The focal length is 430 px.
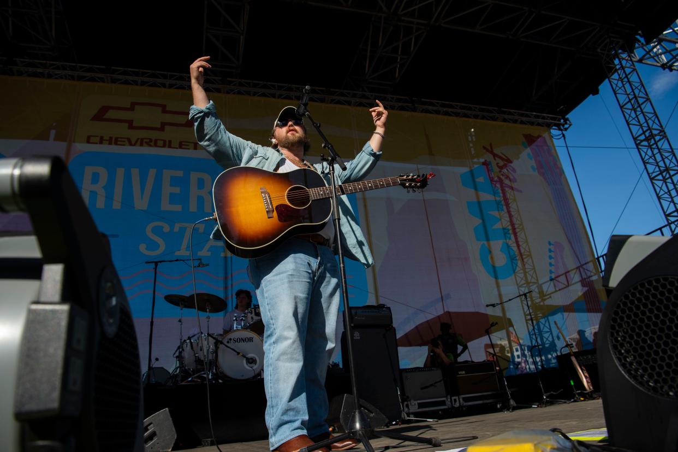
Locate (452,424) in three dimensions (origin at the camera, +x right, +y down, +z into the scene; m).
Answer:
(0.85, 1.49, 3.23)

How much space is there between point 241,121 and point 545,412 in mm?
5536

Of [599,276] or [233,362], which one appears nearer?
[233,362]

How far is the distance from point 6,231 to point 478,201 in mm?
7302

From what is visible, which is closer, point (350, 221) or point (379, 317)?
point (350, 221)

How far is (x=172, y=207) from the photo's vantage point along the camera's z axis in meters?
5.85

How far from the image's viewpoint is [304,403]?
1566 mm

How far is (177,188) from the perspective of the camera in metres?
5.99

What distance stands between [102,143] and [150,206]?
1171mm

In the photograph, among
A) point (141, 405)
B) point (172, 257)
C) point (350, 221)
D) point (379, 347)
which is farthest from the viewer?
point (172, 257)

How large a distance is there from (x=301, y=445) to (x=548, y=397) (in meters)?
5.41

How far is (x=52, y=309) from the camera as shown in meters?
0.36

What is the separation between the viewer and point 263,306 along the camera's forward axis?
1.73 meters

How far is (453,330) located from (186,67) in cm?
608

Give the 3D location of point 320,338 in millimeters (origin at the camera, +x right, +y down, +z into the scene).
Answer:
(-76, 469, 1786)

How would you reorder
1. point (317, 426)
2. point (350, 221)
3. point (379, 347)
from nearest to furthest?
point (317, 426) → point (350, 221) → point (379, 347)

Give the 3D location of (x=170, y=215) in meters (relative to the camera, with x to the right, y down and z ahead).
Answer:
(-2.28, -0.15, 5.79)

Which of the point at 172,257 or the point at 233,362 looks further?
the point at 172,257

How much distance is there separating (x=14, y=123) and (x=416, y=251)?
5900 mm

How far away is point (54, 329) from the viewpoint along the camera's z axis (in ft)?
1.15

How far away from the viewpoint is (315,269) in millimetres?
1810

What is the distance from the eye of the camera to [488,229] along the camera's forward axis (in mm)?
7066

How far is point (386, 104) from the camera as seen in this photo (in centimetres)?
774
